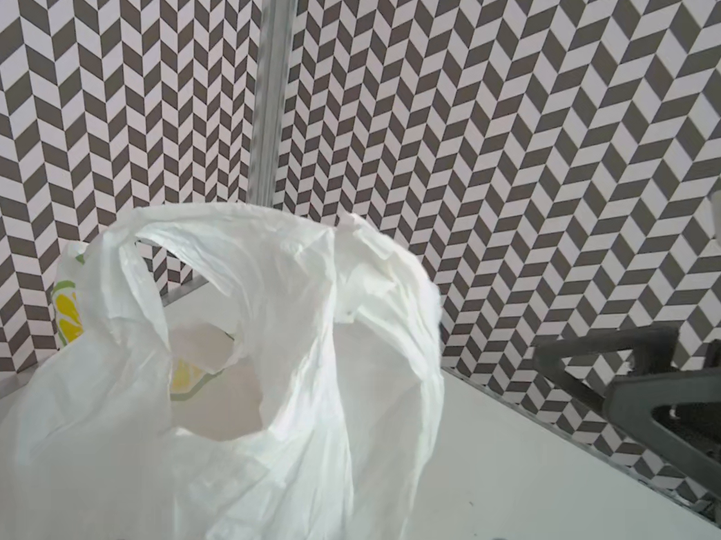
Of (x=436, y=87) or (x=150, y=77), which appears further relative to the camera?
(x=436, y=87)

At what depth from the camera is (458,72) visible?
55.8cm

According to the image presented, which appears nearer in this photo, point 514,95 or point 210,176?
point 514,95

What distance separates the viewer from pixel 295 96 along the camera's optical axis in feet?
2.148

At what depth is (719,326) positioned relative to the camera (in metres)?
0.544

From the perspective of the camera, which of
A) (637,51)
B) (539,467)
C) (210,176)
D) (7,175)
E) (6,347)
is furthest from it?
(210,176)

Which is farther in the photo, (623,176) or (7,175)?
(623,176)

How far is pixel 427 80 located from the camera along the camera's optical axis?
1.888 feet

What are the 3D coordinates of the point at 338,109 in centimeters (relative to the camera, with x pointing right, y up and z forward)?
(-3.1, 19.9, 63.4)

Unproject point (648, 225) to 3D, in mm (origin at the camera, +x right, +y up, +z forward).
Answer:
(293, 43, 538)

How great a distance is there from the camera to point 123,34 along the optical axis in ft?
1.463

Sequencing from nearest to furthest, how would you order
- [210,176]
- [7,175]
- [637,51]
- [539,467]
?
1. [7,175]
2. [637,51]
3. [539,467]
4. [210,176]

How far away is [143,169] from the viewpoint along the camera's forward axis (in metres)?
0.523

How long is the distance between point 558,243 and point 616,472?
259 mm

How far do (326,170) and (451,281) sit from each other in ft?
0.743

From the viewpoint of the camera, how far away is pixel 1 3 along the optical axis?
0.342m

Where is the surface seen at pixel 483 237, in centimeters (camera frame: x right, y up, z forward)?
(14.9, 3.6, 61.8)

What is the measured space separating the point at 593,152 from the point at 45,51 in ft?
1.775

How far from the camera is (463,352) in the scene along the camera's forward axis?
691mm

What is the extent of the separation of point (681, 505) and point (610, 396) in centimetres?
48.5

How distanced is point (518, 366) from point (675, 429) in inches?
18.29

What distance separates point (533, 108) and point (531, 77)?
0.098ft

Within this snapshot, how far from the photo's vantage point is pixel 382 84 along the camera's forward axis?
598 millimetres
